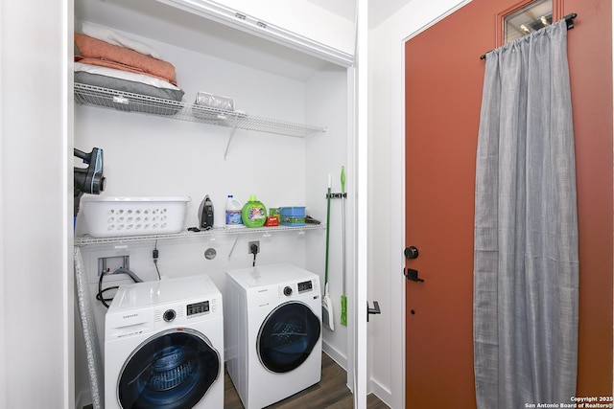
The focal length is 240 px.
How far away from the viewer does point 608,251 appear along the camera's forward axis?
0.85 meters

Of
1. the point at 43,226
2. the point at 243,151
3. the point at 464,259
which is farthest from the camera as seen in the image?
the point at 243,151

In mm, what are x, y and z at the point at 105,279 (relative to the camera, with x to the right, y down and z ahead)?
(-1404, 520, 1673)

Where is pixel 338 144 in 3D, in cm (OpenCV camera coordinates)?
(27, -52, 205)

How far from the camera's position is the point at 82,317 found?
1.16 metres

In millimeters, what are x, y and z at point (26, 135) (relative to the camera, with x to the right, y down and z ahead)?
(-732, -180, 627)

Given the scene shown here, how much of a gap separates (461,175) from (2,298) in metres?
1.68

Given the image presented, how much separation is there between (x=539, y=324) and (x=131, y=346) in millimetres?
1886

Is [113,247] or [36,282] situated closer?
[36,282]

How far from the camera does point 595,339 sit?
2.86 feet

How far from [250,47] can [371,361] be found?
260 cm

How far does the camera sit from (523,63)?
1.03 meters

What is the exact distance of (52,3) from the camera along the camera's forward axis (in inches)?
32.1

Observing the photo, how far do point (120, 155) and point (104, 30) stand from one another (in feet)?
2.50

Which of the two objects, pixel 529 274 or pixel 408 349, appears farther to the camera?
pixel 408 349

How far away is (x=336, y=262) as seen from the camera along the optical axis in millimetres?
2084

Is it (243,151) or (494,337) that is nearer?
(494,337)

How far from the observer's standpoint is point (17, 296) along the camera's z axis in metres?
0.58

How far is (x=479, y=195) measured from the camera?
1.16 meters

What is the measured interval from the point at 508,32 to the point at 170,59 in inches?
85.5

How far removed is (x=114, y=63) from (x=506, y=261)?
2.32 m

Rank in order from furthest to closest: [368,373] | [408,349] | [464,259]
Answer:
[368,373] > [408,349] > [464,259]

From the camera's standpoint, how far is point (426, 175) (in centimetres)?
142
